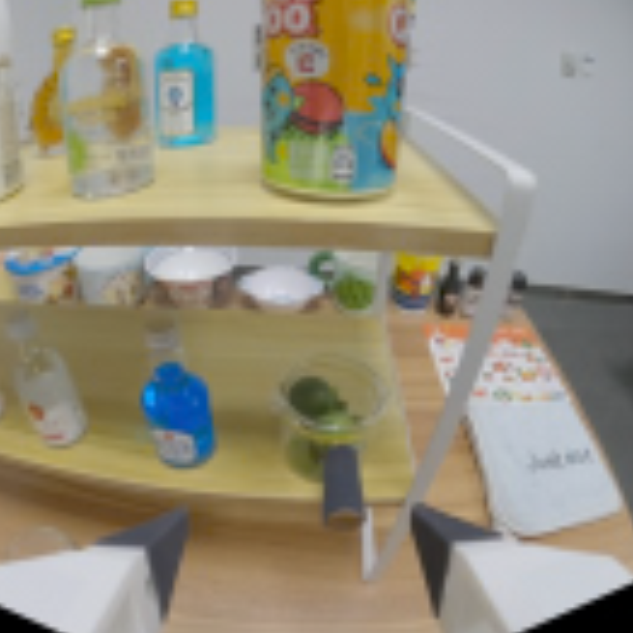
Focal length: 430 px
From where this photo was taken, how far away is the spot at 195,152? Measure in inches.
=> Looks like 8.8 in.
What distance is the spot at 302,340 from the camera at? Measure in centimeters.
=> 36.3 cm from the camera.
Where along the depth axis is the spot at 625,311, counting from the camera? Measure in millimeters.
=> Estimated at 2262 mm.
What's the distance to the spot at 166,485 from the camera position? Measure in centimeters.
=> Somewhere near 23.1 cm.
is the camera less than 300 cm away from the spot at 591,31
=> Yes
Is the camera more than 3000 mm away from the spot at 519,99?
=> No
